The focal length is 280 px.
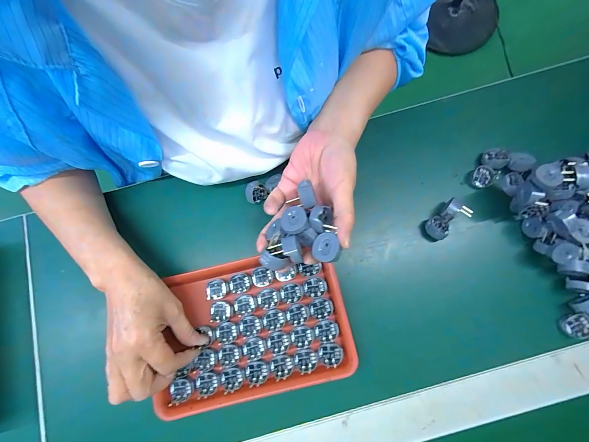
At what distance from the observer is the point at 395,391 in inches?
16.42

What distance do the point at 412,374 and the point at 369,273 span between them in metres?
0.158

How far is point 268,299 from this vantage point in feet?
1.139

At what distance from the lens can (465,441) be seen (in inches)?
29.36

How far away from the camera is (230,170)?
0.330 m

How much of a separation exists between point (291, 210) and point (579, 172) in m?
0.303

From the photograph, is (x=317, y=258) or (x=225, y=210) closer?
(x=317, y=258)

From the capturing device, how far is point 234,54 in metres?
0.244

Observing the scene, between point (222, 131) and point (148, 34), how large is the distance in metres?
0.096

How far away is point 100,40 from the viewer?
198 millimetres

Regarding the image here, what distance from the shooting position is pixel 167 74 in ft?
0.773

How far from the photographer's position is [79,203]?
320mm

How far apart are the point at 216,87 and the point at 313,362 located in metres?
0.312

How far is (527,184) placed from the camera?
12.19 inches

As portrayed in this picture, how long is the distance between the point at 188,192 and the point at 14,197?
163.6cm

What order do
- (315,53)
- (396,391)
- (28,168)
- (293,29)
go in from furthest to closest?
(396,391), (28,168), (315,53), (293,29)

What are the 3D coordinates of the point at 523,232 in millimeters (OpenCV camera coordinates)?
(287, 15, 353)

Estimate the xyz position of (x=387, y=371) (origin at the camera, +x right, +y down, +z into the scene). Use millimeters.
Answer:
(144, 231, 432)

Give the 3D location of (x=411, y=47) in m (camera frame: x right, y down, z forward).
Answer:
(0.137, -0.204, 0.329)

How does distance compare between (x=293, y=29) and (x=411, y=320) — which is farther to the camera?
(x=411, y=320)

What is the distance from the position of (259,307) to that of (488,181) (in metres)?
0.332

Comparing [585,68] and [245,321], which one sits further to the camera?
[585,68]

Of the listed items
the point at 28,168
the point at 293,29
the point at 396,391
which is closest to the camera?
the point at 293,29
